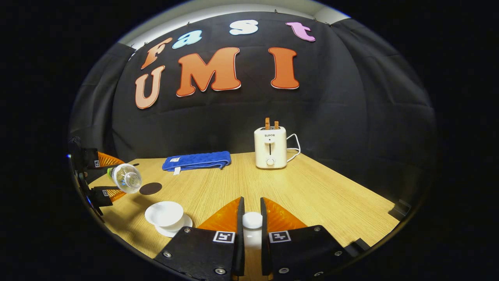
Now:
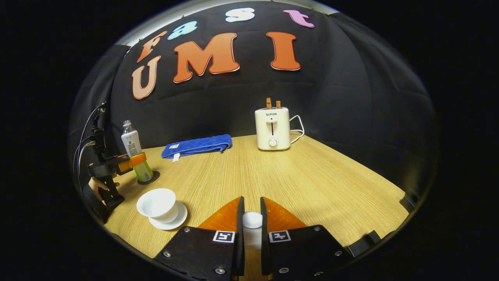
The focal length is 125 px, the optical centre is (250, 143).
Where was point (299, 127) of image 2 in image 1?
[296, 145]
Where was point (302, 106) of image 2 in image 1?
[299, 124]
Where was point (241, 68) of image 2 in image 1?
[242, 86]
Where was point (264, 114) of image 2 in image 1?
[263, 135]
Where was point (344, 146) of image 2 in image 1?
[339, 162]
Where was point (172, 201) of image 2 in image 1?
[180, 213]
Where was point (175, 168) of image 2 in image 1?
[177, 181]
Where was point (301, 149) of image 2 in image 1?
[296, 168]
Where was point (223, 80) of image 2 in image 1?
[225, 97]
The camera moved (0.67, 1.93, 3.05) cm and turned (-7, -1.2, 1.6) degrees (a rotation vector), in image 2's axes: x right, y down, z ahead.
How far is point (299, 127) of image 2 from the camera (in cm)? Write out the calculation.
Same point in image 1: (296, 145)
Lens distortion: small
Corrected for the turn = (296, 145) rotated by (7, 1.2, -1.6) degrees = (299, 128)
Parallax in y = 128 - 127 = 1 px, too small to triangulate
Depth by eye: about 67.4 cm
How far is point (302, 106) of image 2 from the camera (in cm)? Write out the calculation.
Same point in image 1: (299, 124)
Lens distortion: too large to triangulate
Depth by eye: about 62.6 cm
